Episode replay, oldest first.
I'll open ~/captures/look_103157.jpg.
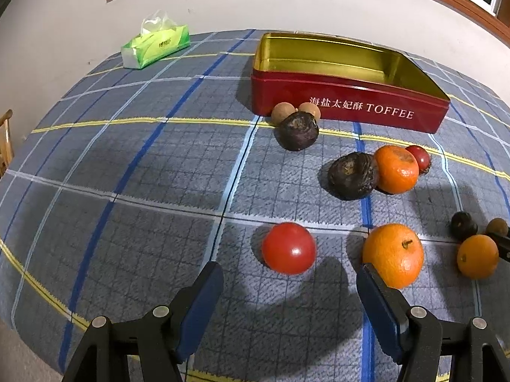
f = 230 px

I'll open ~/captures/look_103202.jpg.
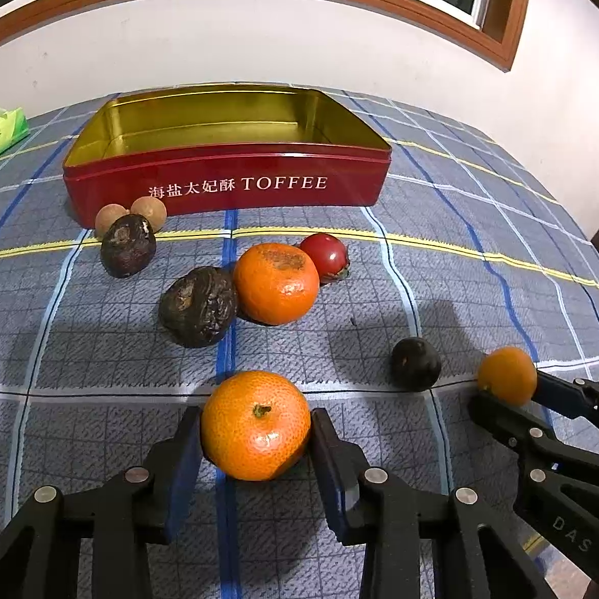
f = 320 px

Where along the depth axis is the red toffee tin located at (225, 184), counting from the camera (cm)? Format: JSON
{"value_cm": 18.9}
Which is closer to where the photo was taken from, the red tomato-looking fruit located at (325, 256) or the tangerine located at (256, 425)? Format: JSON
{"value": "tangerine"}
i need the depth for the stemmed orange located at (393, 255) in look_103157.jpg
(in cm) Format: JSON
{"value_cm": 11.8}
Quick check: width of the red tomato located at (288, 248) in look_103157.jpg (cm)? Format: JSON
{"value_cm": 3.2}
